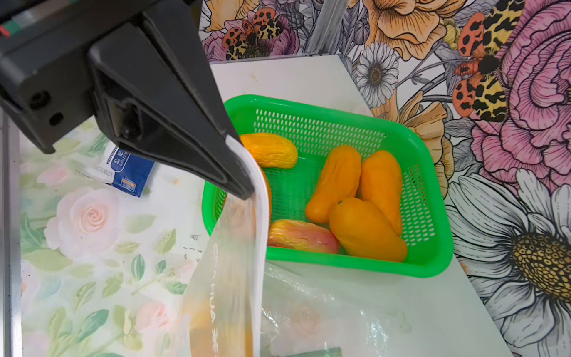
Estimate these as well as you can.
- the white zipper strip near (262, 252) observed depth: 116 millimetres.
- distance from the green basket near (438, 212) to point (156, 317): 450 millimetres.
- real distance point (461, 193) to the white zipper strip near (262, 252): 525 millimetres.
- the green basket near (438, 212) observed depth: 463 millimetres.
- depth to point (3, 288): 322 millimetres.
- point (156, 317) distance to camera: 356 millimetres.
